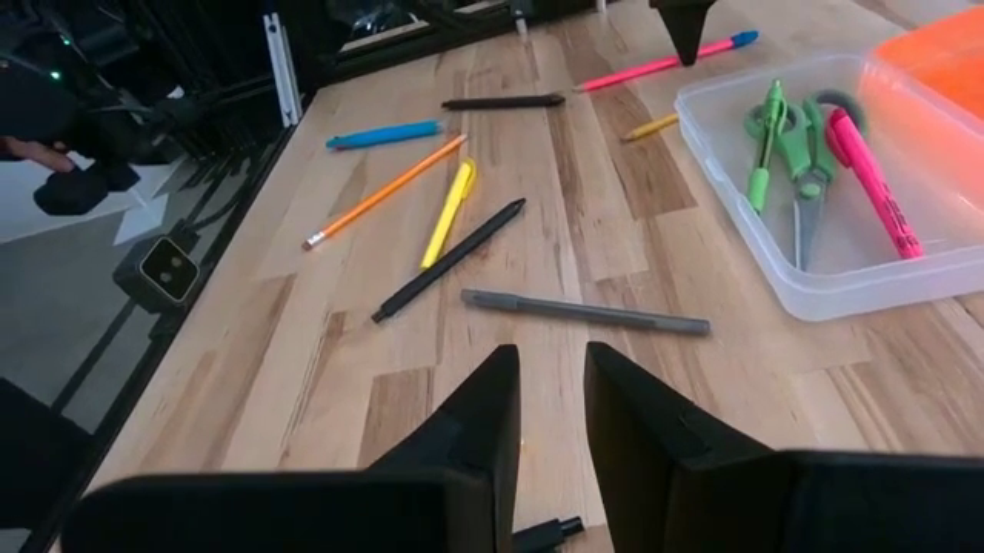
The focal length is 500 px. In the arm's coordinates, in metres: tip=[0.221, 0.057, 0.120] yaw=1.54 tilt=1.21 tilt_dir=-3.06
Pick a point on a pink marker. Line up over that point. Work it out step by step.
Pink marker: at (869, 160)
Spot straight below the gripper: below the image
Error right in the image ≈ 0.182 m
Error up in the image ≈ 0.195 m
Image right, in the arm's axes = (cos(yaw), sin(yaw)) = (cos(1.54), sin(1.54)) = (0.031, 1.000)
Image up, in the arm's axes = (-sin(yaw), cos(yaw)) = (-1.000, 0.031)
Move = error right × image right + error up × image up = 0.182 × (0.031, 1.000) + 0.195 × (-1.000, 0.031) = (-0.189, 0.188) m
Target = tip + move = (0.221, 0.057) + (-0.189, 0.188) = (0.032, 0.245) m
Distance to move = √((-0.189)² + 0.188²) = 0.267 m
Already lined up (within 0.02 m)? 0.267 ≥ 0.02, so no
